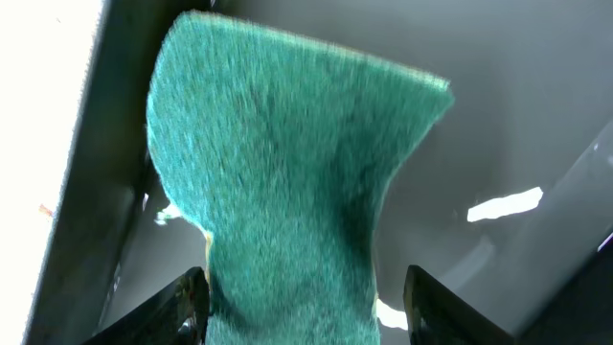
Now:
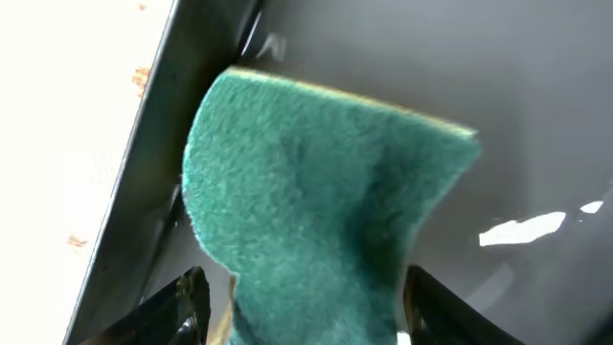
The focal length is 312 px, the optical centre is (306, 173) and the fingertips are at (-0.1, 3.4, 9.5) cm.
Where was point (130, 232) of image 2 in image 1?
[97, 195]
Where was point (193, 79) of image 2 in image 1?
[151, 23]
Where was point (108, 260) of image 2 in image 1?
[74, 221]
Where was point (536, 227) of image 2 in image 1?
[517, 202]
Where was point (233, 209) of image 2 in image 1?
[201, 162]
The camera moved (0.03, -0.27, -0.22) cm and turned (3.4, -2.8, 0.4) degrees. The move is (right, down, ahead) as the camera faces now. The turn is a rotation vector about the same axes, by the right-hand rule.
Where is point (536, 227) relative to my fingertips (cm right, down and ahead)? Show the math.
Match in image 1: (517, 202)
Lens distortion: small
With the camera's turn undone = (517, 202) rotated by (-3.4, 2.8, -0.4) degrees = (542, 221)
Parallax in x = 542 - 536 = 6 px, too small to triangulate
Depth: about 11.4 cm
Right of the camera = (x - centre x) * depth / focal length = (536 - 306) * 11.4 / 312 = 8.4 cm
Down from the camera = (y - centre y) * depth / focal length = (227 - 173) * 11.4 / 312 = 2.0 cm
Offset = (right, down, depth) - fingertips = (8.4, 2.0, 11.4) - (-0.1, 3.4, 9.5) = (8.5, -1.4, 1.9) cm
Would the fingertips close on that exact spot? no
